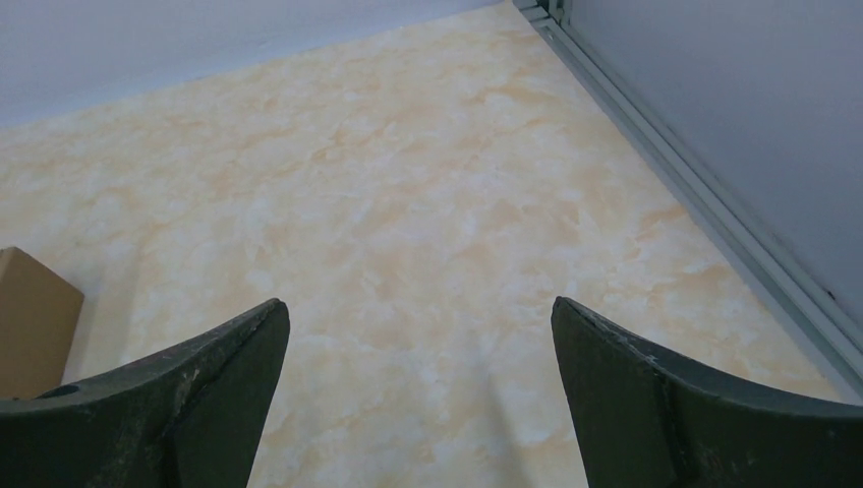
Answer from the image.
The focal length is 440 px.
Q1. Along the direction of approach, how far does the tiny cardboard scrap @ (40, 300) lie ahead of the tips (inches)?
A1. 3 inches

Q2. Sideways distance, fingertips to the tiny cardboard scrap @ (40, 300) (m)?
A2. left by 0.24 meters

